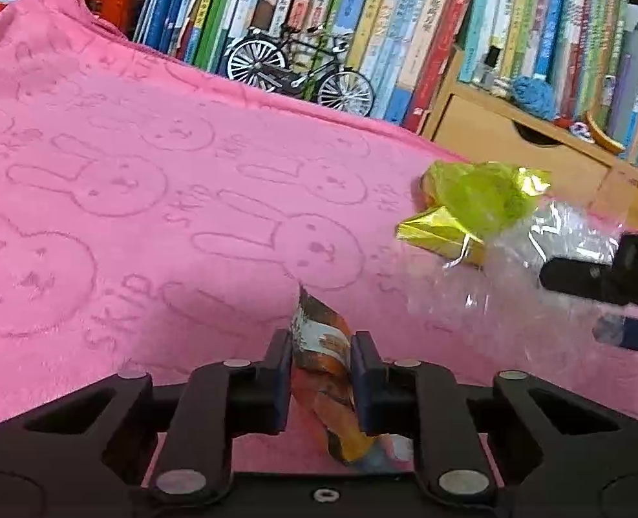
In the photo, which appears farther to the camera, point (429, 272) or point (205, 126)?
point (205, 126)

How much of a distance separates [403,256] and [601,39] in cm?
45.0

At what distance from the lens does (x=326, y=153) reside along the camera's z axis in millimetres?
427

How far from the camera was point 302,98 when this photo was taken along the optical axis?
52.3 centimetres

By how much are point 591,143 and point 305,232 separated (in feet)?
1.43

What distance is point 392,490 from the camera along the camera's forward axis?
62 mm

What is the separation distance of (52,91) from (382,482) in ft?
1.39

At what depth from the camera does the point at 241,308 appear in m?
0.24

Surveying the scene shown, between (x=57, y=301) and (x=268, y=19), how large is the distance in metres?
0.42

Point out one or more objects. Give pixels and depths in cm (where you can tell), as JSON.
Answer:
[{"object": "orange snack wrapper", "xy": [322, 329]}, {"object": "clear bag", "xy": [523, 284]}, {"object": "model bicycle", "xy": [297, 68], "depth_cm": 51.6}, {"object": "pink towel", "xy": [38, 207], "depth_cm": 24.3}, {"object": "yellow wrapper", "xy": [478, 207], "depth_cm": 35.7}]

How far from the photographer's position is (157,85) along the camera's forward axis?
1.450 ft

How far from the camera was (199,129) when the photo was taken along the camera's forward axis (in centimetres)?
38.7

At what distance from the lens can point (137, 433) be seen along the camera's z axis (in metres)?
0.08

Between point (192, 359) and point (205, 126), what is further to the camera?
point (205, 126)

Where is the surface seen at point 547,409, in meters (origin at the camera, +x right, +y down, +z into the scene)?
(0.044, 0.030, 0.083)

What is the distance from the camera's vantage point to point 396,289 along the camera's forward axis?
29.0cm

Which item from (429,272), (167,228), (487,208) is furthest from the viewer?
(487,208)

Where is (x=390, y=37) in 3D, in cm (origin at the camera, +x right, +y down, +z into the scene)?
(8.2, -25.3, 50.9)
